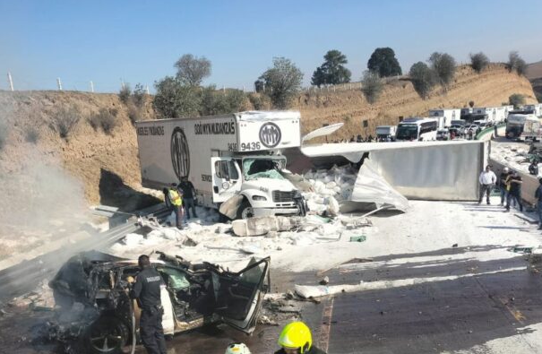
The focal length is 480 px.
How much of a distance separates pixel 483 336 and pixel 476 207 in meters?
11.2

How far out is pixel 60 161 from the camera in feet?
83.8

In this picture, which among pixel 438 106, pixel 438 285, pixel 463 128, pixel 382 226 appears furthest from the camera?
pixel 438 106

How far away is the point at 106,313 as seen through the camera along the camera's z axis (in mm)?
7221

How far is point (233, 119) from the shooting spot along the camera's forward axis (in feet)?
52.5

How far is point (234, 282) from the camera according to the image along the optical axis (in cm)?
819

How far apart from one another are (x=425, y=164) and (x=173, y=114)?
20281 mm

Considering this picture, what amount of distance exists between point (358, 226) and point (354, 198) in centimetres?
192

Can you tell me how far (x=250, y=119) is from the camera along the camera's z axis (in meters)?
16.2

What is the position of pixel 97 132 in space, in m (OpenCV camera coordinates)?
(-10.74, -2.77, 29.43)

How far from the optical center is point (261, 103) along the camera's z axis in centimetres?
4868

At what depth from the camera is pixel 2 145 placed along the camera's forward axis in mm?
22842

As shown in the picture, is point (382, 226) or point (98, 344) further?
point (382, 226)

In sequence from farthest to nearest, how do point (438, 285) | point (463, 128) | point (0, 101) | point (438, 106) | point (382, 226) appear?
1. point (438, 106)
2. point (463, 128)
3. point (0, 101)
4. point (382, 226)
5. point (438, 285)

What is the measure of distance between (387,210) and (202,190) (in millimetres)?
6849

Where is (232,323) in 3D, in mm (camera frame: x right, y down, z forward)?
(-637, 2429, 7846)

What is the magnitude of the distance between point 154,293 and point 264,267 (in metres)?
1.85

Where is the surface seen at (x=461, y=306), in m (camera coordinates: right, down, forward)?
(3.51, 2.39, 8.87)

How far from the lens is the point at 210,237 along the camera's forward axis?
48.5 feet

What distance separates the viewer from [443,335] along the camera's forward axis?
7650mm

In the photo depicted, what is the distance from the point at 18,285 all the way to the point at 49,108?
18865 mm

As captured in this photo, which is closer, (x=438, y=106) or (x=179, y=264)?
(x=179, y=264)

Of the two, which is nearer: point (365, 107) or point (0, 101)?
point (0, 101)
